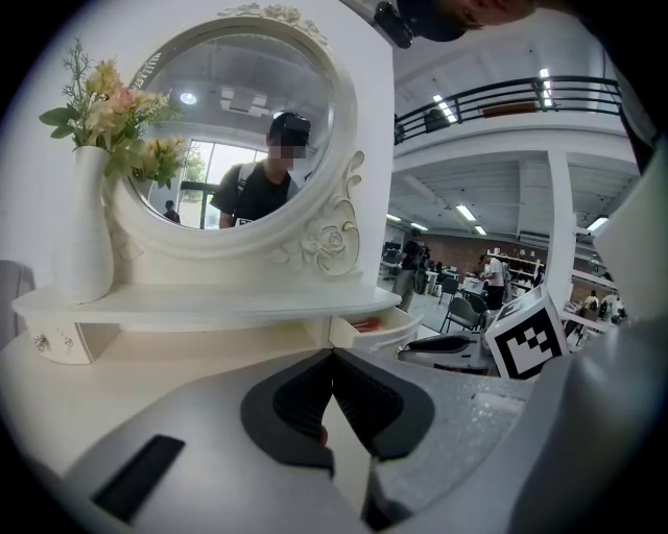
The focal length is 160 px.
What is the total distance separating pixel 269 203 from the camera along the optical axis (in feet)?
0.923

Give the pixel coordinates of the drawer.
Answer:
(374, 330)

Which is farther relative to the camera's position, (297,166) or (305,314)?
(297,166)

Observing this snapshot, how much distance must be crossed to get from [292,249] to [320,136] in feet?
0.894

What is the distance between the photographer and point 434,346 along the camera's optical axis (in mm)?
200

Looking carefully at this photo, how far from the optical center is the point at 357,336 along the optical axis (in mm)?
193

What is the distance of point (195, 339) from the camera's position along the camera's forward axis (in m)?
0.209

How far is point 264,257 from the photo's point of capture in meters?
0.276

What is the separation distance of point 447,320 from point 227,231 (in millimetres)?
3332

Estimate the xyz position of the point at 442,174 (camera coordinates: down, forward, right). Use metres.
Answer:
(-1.636, 2.233, 1.877)

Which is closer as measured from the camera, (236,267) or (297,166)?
(236,267)

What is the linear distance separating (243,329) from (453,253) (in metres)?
6.299

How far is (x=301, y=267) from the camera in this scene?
32.1 cm

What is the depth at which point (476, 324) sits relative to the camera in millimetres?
1724

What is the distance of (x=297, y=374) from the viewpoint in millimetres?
70

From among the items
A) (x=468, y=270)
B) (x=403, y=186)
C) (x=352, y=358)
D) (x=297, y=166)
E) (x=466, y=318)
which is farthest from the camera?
(x=468, y=270)

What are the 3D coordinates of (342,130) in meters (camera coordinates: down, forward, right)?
(-0.308, 0.291, 0.018)

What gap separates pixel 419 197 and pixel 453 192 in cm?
80.1
